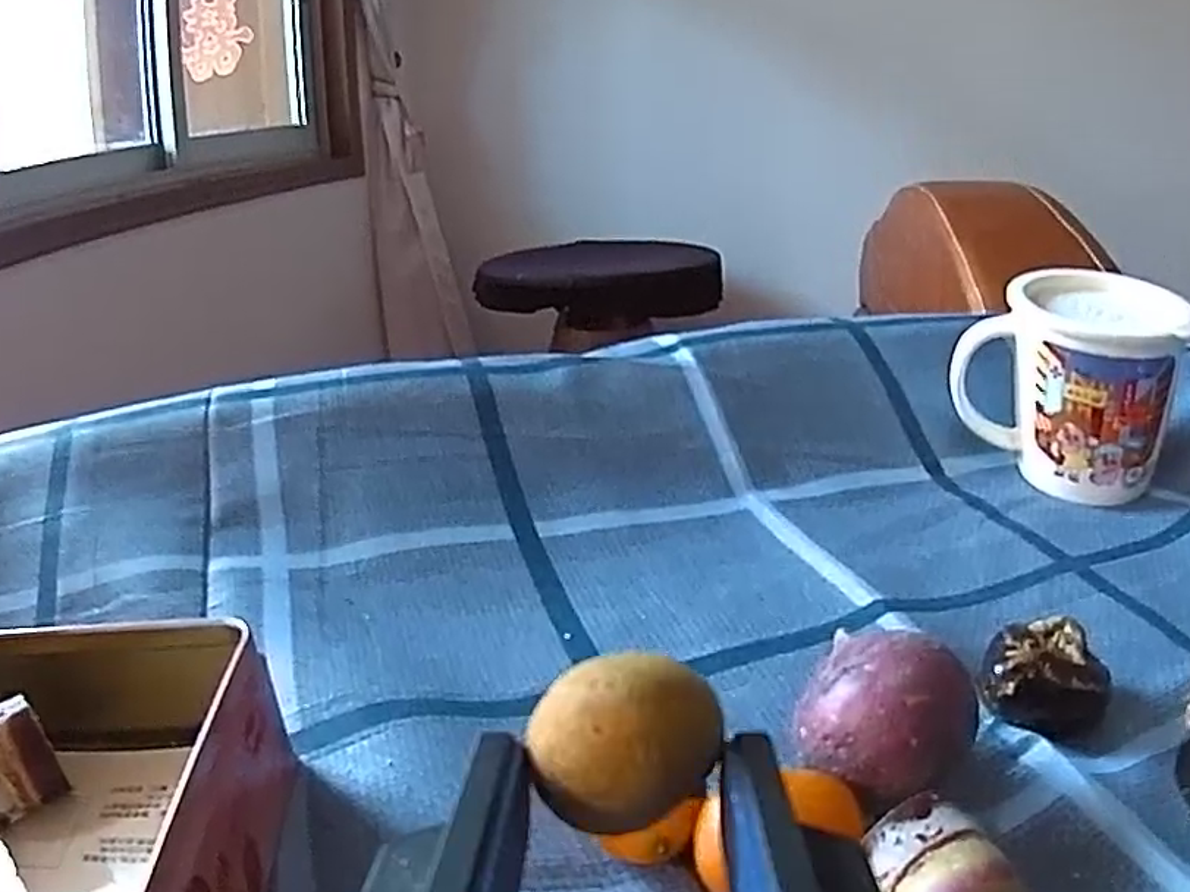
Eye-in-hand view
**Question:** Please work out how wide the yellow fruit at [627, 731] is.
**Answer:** 0.026 metres

